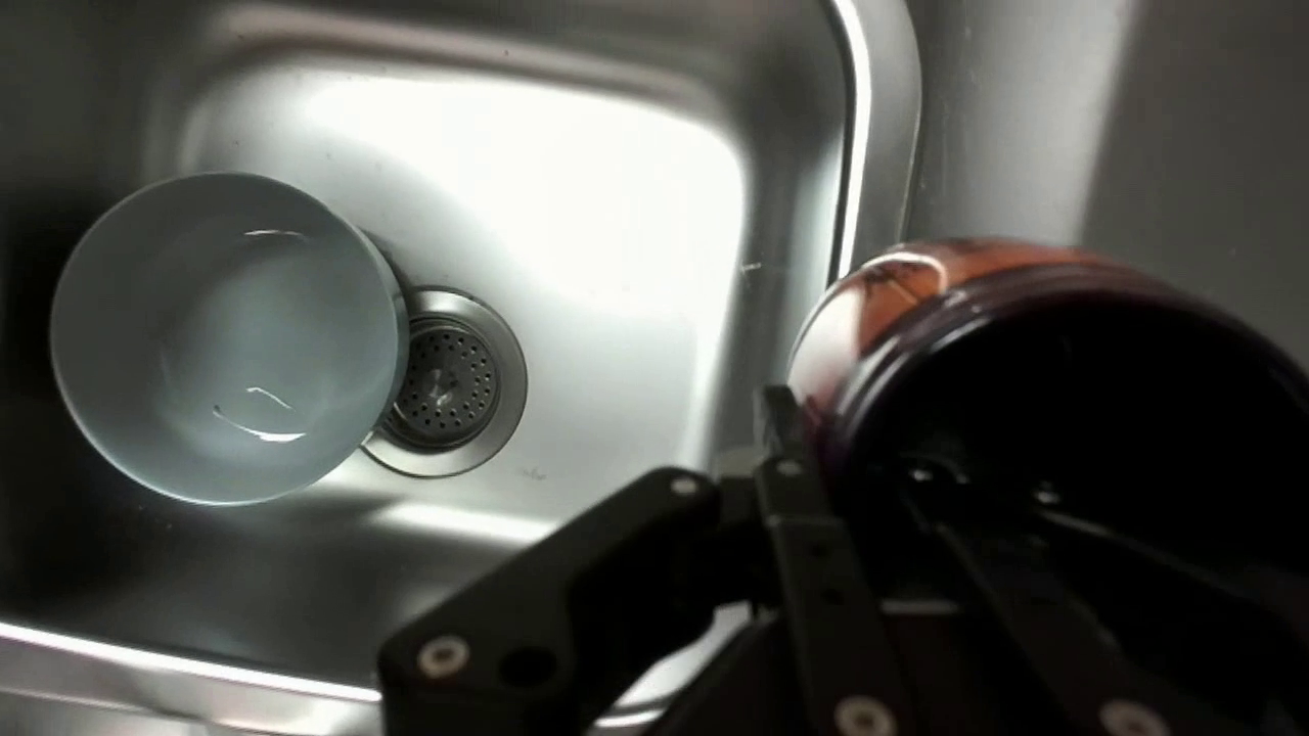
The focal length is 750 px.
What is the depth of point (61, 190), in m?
0.422
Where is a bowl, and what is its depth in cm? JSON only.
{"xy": [229, 323], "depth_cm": 47.0}
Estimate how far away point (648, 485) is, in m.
0.121
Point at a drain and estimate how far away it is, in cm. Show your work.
Position in the image: (452, 417)
Edges: (429, 477), (480, 302)
Apparent size = sqrt((480 - 429)^2 + (477 - 302)^2) = 182 px
True size ≈ 11.6 cm
Distance = focal length * true size / apparent size = 750 * 11.6 / 182 = 47.8 cm
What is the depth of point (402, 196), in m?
0.470
